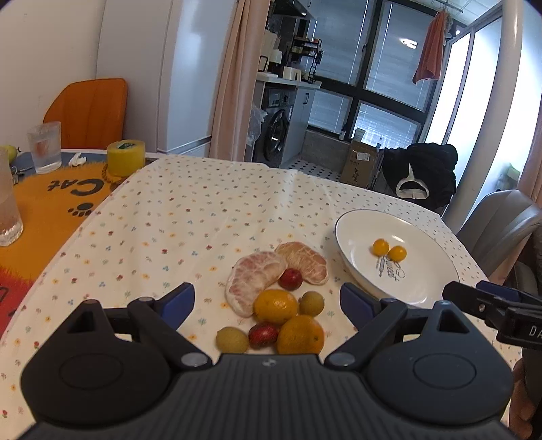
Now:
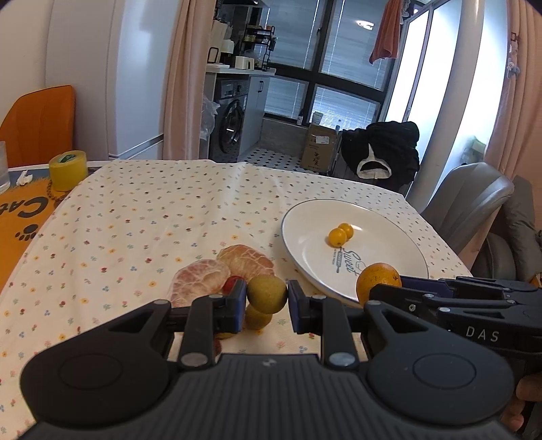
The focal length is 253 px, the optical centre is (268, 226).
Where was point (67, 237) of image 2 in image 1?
[126, 217]
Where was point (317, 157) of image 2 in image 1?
[357, 174]
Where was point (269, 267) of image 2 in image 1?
[322, 264]
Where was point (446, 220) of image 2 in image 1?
[478, 243]
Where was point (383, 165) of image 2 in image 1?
[422, 186]
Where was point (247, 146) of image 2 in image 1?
[289, 156]
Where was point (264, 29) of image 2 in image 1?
[311, 41]
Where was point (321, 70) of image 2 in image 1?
[365, 87]
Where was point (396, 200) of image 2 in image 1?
[433, 219]
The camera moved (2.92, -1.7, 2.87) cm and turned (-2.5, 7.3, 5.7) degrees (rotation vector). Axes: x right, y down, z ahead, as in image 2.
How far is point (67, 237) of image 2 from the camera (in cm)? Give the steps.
Same point in image 1: (126, 217)
Lens distortion: too large to triangulate
Depth ≈ 25.2 cm
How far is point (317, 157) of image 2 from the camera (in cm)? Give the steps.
Same point in image 1: (357, 174)
Lens distortion: too large to triangulate
Depth ≈ 247.3 cm
